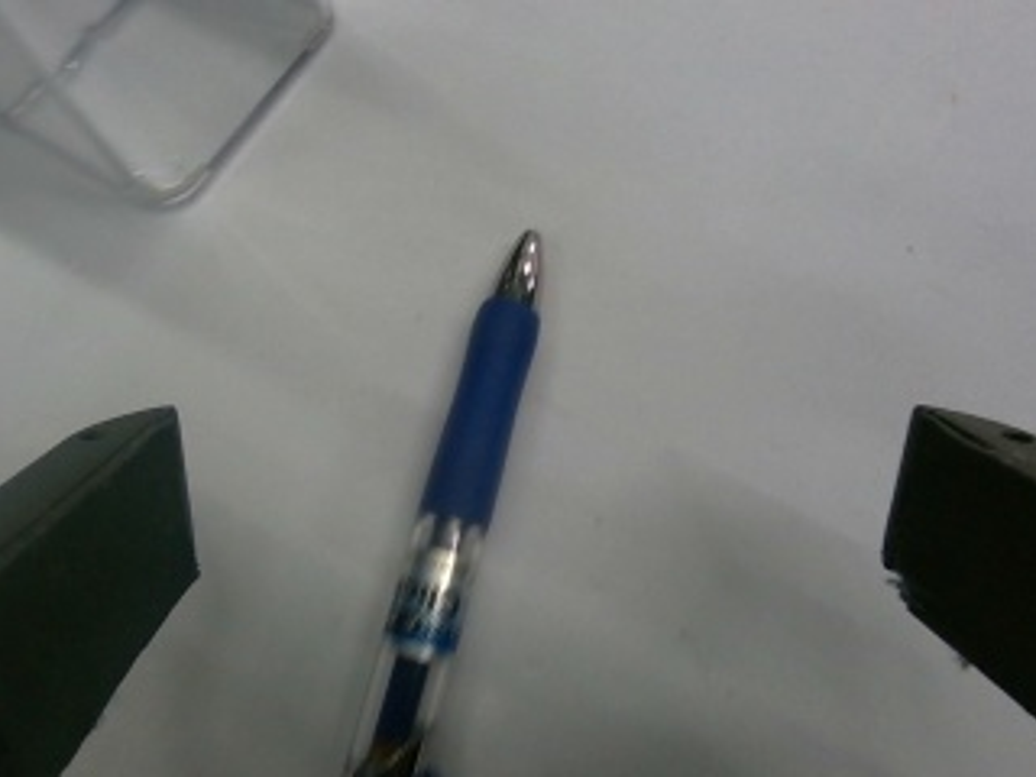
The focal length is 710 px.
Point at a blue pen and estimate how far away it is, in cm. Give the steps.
Pixel: (422, 629)
Endpoints: (423, 498), (489, 516)
Span in pixels = √((489 - 423)² + (516 - 498)²) = 68 px
True span ≈ 1.1 cm
Distance from the camera = focal length · true span / span in pixels = 710 · 1.1 / 68 = 11.5 cm
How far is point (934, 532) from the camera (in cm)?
8.3
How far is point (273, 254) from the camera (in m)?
0.135
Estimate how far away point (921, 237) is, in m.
0.138
